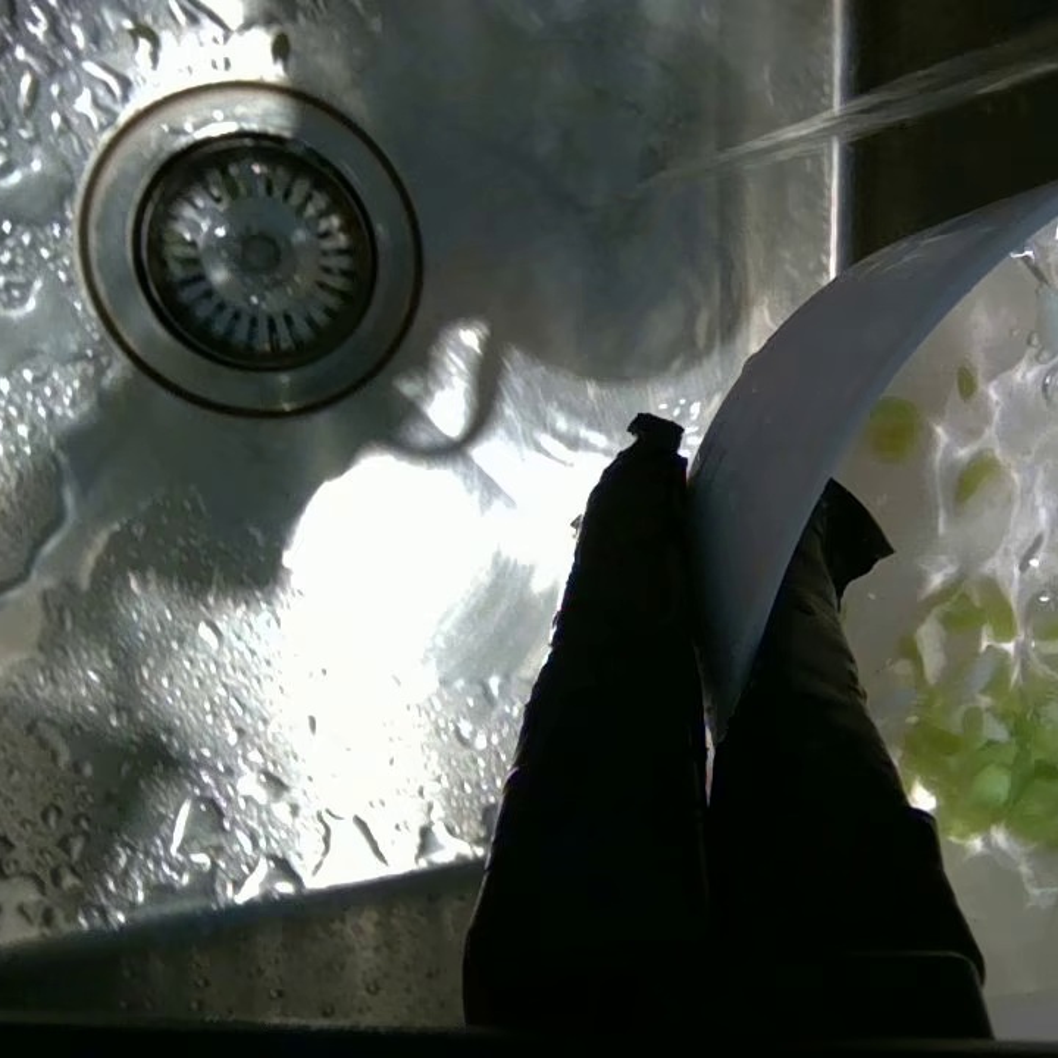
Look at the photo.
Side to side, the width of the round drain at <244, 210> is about twelve centimetres.
